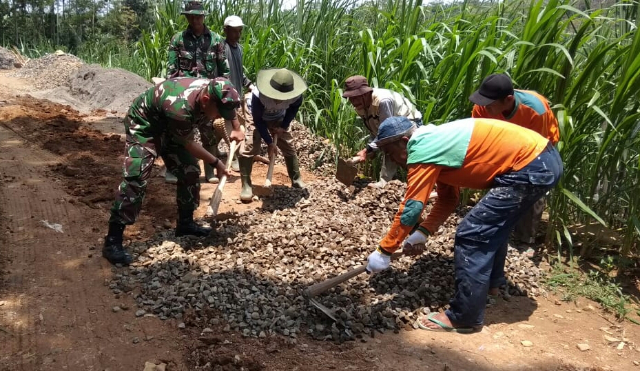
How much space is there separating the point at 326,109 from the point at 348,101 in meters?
0.28

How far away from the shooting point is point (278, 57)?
19.0ft

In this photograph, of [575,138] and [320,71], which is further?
[320,71]

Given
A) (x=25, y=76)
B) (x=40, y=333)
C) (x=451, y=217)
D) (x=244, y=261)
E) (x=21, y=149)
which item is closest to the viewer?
(x=40, y=333)

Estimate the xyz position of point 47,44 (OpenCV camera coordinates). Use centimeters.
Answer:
(-715, -369, 1233)

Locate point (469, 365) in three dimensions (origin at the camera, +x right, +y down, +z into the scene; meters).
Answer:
(0.71, 0.86, 2.24)

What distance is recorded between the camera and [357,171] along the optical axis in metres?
4.12

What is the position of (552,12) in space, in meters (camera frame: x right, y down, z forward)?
(1.48, -1.11, 3.01)

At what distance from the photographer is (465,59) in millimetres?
3467

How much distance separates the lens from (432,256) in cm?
303

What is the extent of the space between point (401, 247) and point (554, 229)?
4.16 feet

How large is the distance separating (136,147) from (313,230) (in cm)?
127

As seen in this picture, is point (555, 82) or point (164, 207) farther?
point (164, 207)

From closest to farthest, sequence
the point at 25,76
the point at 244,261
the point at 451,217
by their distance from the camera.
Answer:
the point at 244,261 < the point at 451,217 < the point at 25,76

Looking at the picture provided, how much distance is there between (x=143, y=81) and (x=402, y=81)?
5.08 metres

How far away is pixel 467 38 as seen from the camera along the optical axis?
3.54 meters

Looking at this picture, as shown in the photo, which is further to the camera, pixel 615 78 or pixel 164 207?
pixel 164 207

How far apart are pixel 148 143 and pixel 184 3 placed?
477cm

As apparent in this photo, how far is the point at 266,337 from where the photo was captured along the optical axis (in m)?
2.31

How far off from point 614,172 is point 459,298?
4.61 feet

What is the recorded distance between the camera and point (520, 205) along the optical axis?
238cm

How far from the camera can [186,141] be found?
109 inches

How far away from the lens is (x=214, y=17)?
261 inches
